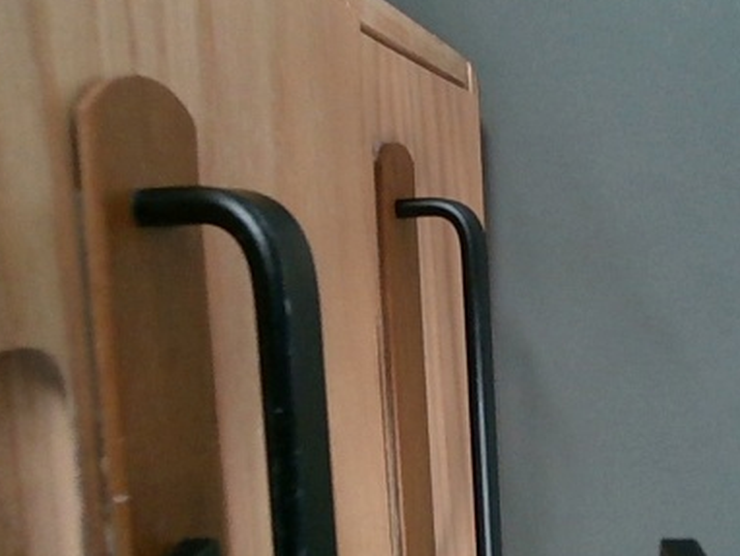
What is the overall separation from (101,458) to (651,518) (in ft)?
1.047

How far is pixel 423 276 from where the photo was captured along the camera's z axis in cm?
30.8

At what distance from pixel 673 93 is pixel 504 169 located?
0.309 feet

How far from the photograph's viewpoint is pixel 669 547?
127 mm

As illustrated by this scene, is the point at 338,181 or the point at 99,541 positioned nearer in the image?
the point at 99,541

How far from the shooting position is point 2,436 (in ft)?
0.419

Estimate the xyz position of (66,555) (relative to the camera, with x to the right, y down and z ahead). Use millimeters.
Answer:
(-51, 47, 133)

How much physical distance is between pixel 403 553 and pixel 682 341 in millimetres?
184

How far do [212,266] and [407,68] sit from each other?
0.176 meters

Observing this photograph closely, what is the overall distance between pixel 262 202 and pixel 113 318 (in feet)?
0.108

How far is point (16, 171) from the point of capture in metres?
0.126

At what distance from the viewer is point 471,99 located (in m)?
0.389

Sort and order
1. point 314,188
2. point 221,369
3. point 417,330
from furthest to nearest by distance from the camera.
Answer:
point 417,330 → point 314,188 → point 221,369

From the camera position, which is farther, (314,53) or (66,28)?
(314,53)

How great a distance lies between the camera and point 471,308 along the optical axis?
28.6cm

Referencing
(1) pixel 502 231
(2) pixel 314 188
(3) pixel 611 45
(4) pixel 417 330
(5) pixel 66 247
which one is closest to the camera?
(5) pixel 66 247

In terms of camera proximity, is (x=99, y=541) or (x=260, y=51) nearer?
(x=99, y=541)

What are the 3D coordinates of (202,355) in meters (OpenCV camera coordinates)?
(-0.034, 0.016, 0.160)

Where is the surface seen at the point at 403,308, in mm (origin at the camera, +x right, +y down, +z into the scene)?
(13, 12, 284)

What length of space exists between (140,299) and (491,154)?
0.286 m

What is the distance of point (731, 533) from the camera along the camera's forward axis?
355 millimetres

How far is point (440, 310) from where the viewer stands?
323mm

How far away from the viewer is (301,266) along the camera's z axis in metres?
0.138
